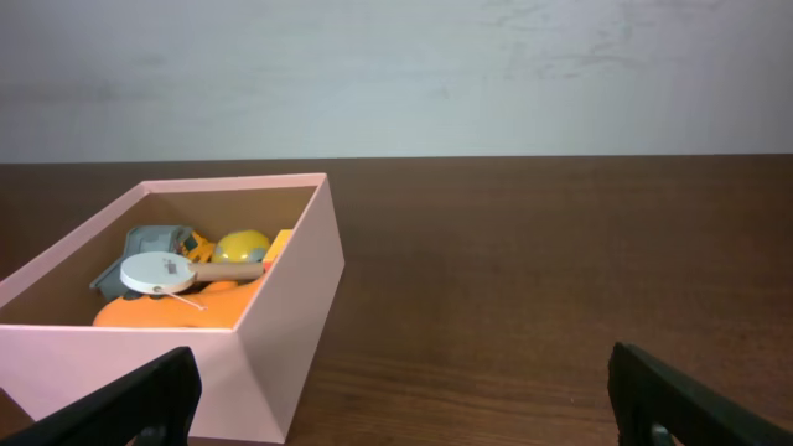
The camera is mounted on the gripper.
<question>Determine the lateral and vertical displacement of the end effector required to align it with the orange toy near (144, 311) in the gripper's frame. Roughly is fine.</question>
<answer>Left 0.17 m / down 0.10 m</answer>
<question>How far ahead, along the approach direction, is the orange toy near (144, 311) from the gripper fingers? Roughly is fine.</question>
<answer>Approx. 0.15 m</answer>
